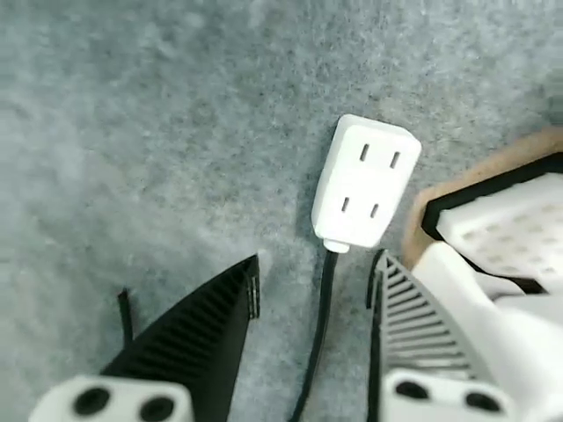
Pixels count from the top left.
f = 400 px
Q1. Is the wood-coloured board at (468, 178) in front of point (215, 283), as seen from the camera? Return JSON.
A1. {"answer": false}

